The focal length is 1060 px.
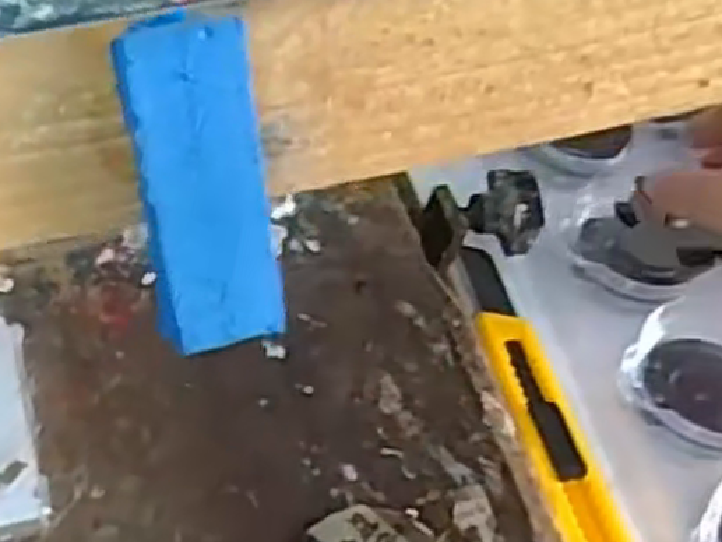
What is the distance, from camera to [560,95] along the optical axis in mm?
143

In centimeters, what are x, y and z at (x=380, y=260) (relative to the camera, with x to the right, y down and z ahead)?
(0.7, -0.4, 42.4)

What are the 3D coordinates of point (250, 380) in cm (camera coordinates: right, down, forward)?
(-4.1, 4.0, 38.9)

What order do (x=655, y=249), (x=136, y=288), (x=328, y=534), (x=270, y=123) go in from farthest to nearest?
(x=655, y=249)
(x=136, y=288)
(x=328, y=534)
(x=270, y=123)

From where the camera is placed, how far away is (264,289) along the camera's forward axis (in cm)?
12.3

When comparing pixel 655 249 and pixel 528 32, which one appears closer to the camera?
pixel 528 32

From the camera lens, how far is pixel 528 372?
48.2 centimetres

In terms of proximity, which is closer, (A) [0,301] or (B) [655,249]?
(A) [0,301]

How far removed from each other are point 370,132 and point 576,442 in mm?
352

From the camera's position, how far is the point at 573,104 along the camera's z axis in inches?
5.66

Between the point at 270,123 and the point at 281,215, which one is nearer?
the point at 270,123

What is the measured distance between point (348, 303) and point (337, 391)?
0.04m

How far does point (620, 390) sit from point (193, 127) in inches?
15.41

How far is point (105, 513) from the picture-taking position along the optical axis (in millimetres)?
354

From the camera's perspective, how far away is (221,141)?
119 mm

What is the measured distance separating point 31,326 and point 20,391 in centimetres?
3.3

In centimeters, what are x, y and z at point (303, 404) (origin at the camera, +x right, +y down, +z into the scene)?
(-2.1, 4.9, 38.8)

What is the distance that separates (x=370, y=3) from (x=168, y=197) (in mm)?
36

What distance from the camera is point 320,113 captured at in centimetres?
13.3

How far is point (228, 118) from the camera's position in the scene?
119 mm

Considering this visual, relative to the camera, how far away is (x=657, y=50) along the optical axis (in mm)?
146

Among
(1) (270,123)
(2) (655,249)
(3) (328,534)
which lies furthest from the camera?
(2) (655,249)
